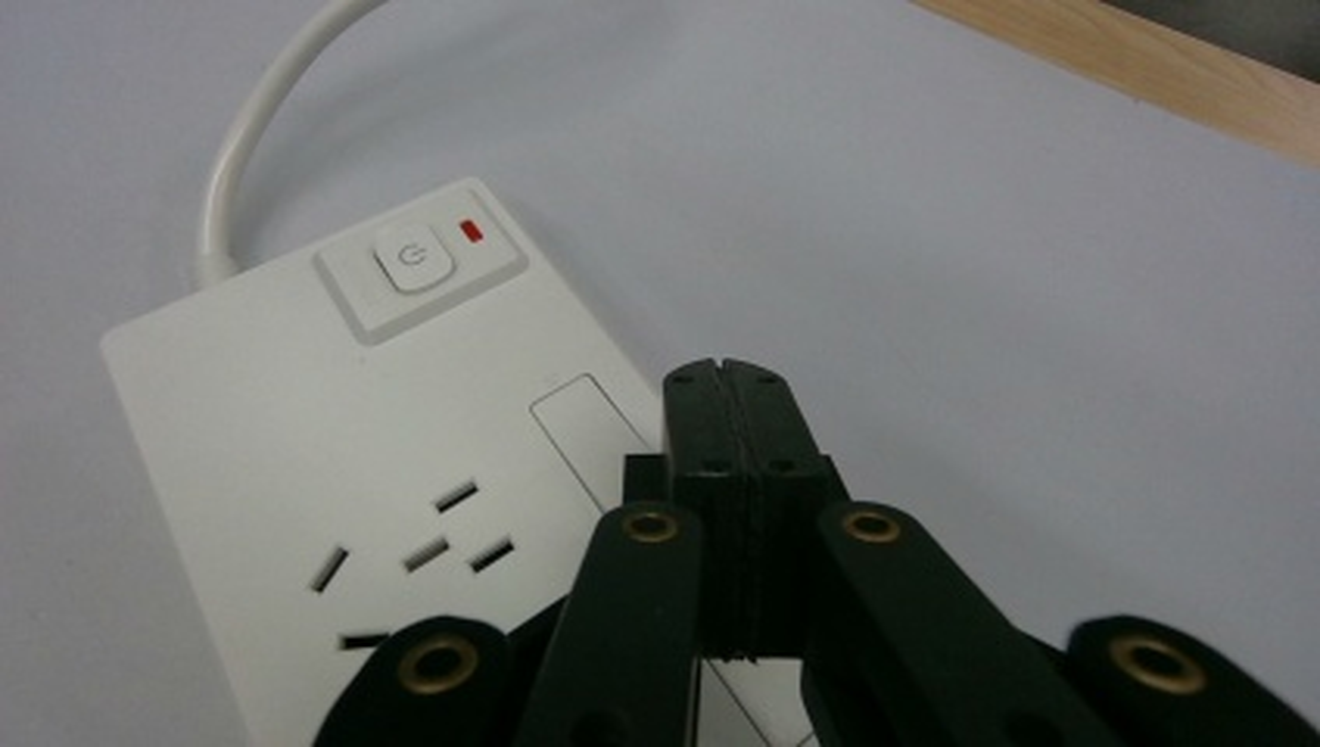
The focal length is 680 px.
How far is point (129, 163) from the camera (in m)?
0.19
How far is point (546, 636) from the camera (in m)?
0.07
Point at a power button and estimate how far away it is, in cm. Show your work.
Position in the image: (412, 263)
Edge pixels: (385, 273), (434, 240)
Size in pixels = sqrt((434 - 385)**2 + (273 - 240)**2) = 59 px
Actual size ~ 1.2 cm
Depth = focal length * actual size / size in pixels = 680 * 1.2 / 59 = 13.8 cm
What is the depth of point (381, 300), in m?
0.14
